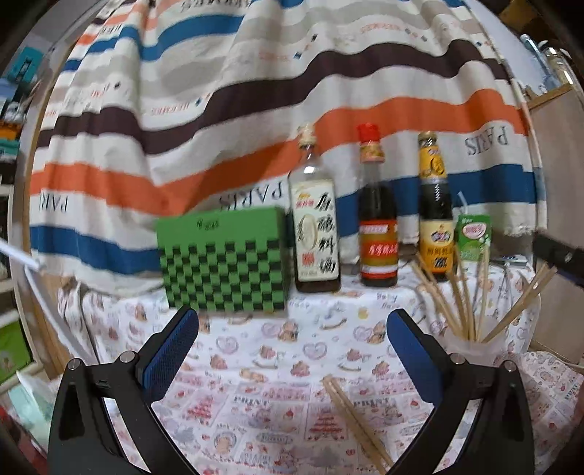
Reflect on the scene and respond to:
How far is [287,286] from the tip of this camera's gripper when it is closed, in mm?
177

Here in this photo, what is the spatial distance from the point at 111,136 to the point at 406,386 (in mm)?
647

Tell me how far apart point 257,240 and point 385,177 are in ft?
0.71

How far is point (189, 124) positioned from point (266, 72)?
168mm

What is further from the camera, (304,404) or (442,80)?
(442,80)

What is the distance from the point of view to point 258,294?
0.908 ft

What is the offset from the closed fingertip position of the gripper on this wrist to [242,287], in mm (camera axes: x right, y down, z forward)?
(-61, 20, 146)

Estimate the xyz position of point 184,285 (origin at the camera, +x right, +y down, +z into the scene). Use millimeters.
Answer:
(-146, 57, 281)

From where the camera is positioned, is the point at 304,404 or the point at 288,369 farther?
the point at 288,369

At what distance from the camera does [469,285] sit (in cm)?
27.8

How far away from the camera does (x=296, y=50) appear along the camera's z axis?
334 mm

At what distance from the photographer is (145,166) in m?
0.33

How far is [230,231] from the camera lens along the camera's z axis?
26.6 centimetres

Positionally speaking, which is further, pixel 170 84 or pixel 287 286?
pixel 170 84

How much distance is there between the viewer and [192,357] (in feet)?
1.04

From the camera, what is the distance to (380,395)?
255mm

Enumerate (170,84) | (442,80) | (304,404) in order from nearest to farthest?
(304,404) → (442,80) → (170,84)

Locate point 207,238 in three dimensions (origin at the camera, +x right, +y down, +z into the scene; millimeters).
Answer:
(-105, -7, 269)

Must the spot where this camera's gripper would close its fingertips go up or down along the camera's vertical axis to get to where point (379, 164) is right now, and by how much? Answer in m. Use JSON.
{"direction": "up", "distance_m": 0.156}

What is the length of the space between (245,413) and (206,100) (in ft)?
1.73

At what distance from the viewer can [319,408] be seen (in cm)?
24.9

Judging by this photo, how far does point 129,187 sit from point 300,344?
1.259 ft

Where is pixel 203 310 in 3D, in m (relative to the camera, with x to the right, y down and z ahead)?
(-0.121, 0.092, 0.285)

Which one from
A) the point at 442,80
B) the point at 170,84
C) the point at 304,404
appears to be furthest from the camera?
the point at 170,84

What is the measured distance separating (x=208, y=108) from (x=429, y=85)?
0.40 meters

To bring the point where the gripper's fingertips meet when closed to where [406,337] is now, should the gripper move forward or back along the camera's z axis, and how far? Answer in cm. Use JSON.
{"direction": "back", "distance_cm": 4.5}

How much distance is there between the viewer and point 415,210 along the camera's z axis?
1.073 ft
